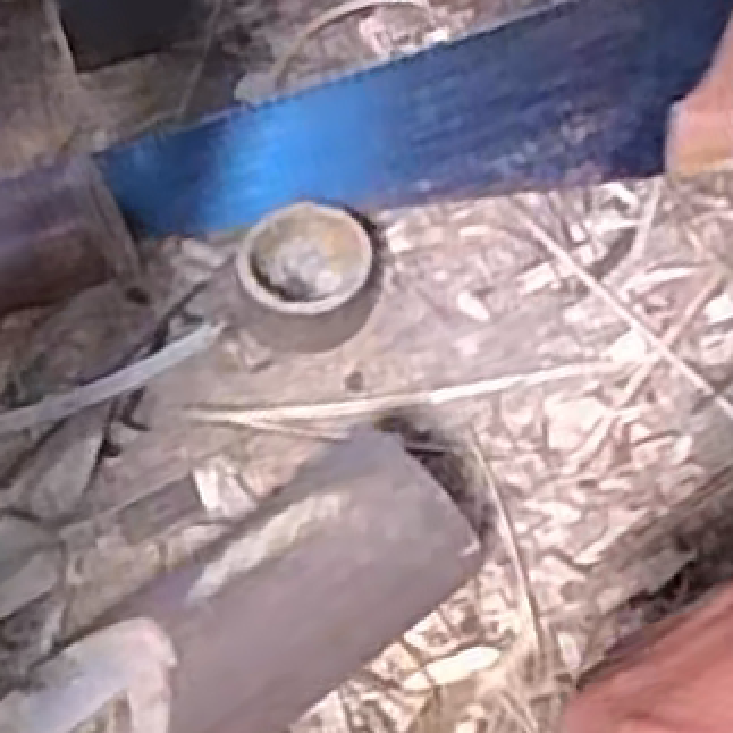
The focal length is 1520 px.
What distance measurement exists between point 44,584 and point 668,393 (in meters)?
0.283

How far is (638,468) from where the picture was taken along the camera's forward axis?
0.658 metres

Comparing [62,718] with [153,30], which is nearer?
[62,718]

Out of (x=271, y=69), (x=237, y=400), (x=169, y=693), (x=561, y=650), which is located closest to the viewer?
(x=169, y=693)

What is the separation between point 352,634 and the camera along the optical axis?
0.591 meters

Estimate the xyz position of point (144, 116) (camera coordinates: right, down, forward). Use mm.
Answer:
(-114, -128, 785)

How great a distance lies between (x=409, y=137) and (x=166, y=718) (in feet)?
1.000

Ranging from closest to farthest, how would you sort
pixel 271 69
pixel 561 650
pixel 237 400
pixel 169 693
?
pixel 169 693 → pixel 561 650 → pixel 237 400 → pixel 271 69

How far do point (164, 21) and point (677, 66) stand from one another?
0.902ft

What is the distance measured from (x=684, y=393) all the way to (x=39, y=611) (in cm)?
29.4

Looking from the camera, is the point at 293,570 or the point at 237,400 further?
the point at 237,400

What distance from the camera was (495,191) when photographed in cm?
72.8

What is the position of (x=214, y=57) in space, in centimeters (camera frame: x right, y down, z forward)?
(-8.0, -16.3, 80.9)

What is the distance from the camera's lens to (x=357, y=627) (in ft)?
1.939

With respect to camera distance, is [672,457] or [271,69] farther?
[271,69]

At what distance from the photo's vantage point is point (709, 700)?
0.417 metres

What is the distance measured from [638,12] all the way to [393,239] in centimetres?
16.0

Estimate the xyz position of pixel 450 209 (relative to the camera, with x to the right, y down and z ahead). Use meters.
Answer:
(0.040, -0.075, 0.731)

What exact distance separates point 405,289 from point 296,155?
0.271ft

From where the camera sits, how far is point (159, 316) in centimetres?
72.4

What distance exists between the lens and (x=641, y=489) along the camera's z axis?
653mm

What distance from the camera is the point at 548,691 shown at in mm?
614

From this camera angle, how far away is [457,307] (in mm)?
714
